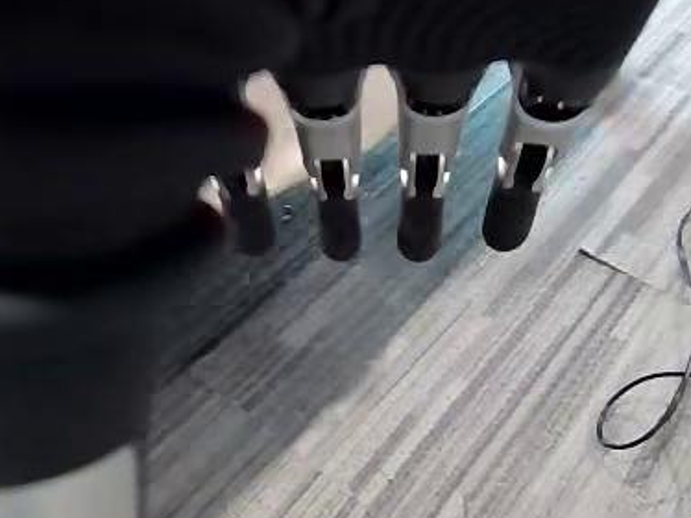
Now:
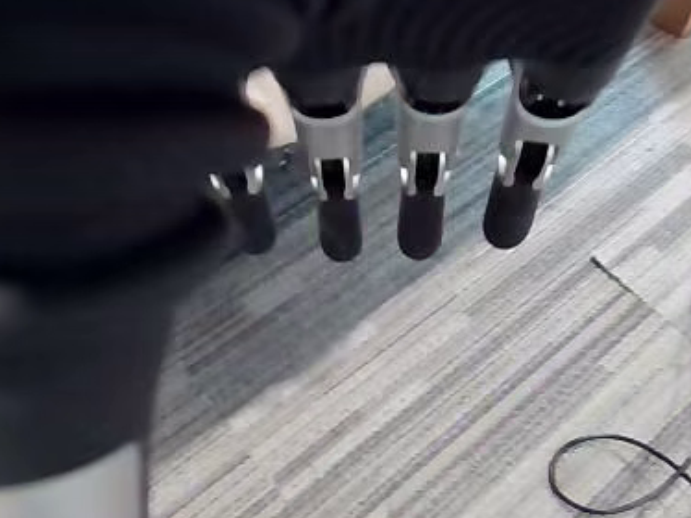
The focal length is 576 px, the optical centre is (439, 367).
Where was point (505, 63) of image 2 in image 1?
on the gripper
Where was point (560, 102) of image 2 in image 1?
on the gripper
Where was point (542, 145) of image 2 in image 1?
on the gripper
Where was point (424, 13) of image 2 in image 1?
on the gripper
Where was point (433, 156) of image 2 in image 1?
on the gripper
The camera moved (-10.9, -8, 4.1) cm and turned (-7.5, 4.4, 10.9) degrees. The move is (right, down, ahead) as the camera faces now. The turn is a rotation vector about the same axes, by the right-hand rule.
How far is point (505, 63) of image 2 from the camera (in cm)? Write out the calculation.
Same point in image 1: it moves with the camera, so can't triangulate
Estimated depth ≈ 8.0 cm
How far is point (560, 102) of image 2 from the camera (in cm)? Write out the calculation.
Same point in image 1: it moves with the camera, so can't triangulate
Estimated depth ≈ 14.4 cm
